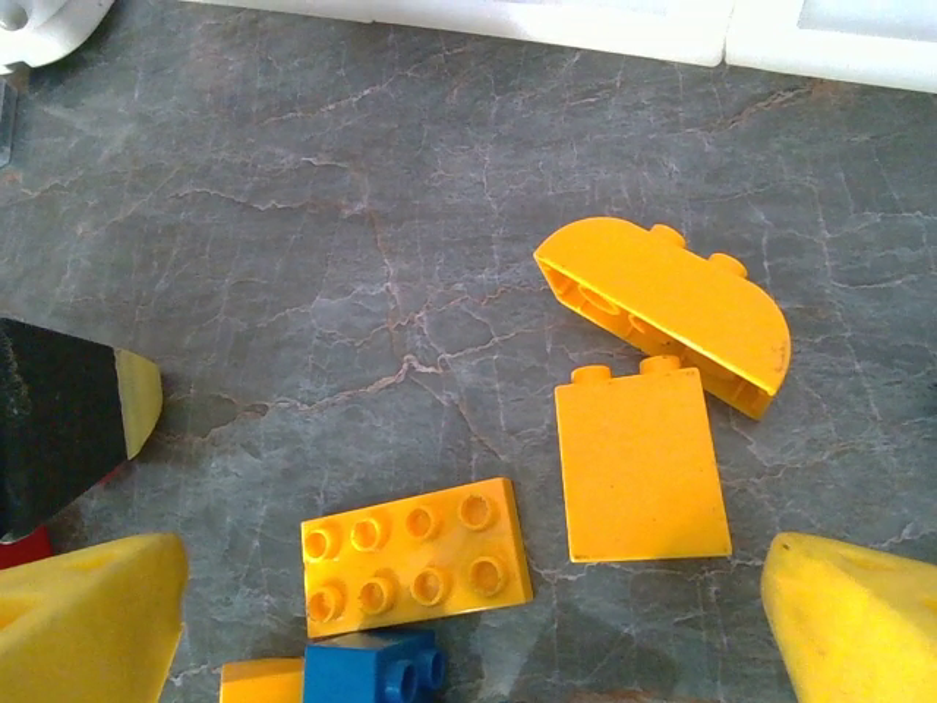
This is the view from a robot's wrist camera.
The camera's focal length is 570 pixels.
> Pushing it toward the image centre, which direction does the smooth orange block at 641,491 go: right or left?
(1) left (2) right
1
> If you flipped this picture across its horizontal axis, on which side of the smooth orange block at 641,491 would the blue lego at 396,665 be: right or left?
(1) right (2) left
2
